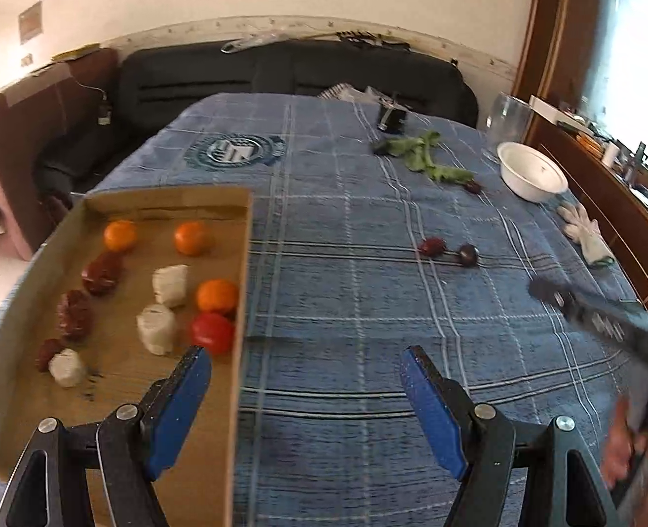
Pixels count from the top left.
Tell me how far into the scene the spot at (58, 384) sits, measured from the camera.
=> ~5.8 inches
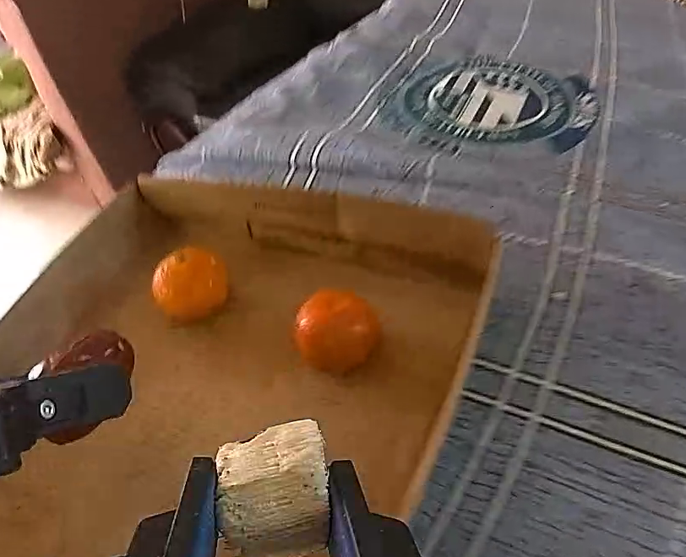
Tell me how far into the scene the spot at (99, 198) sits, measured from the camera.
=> ~63.4 inches
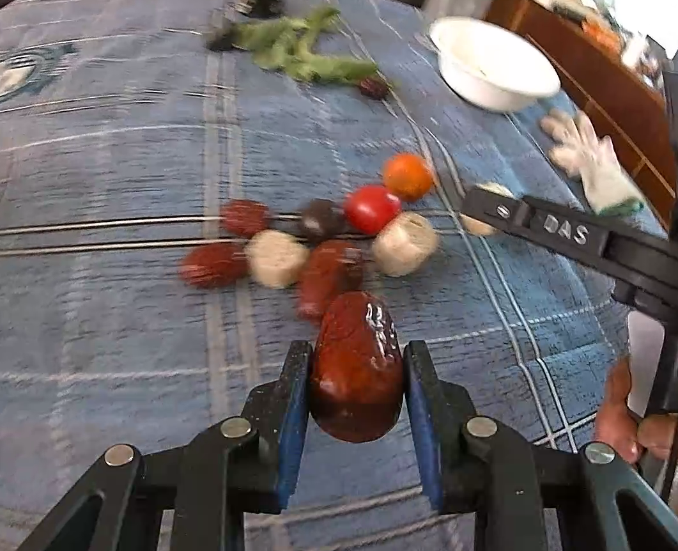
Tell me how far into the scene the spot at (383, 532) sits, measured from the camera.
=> ~5.3 inches
